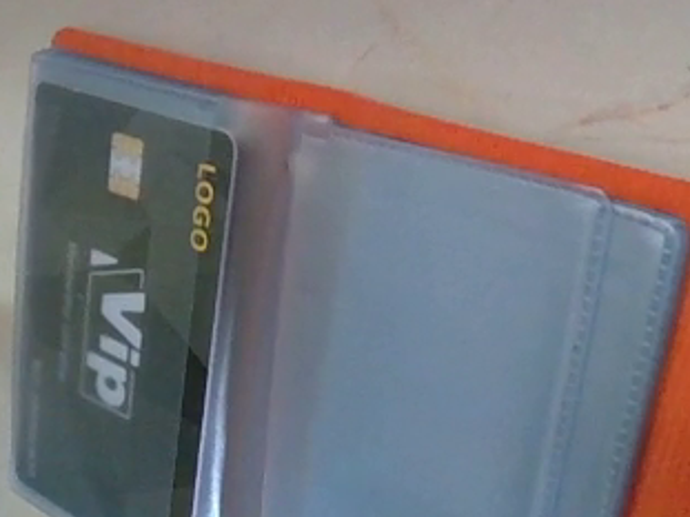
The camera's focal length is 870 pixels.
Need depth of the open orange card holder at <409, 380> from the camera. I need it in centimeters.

13.6

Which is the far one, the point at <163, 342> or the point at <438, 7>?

point at <163, 342>

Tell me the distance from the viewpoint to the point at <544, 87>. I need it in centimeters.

12.8

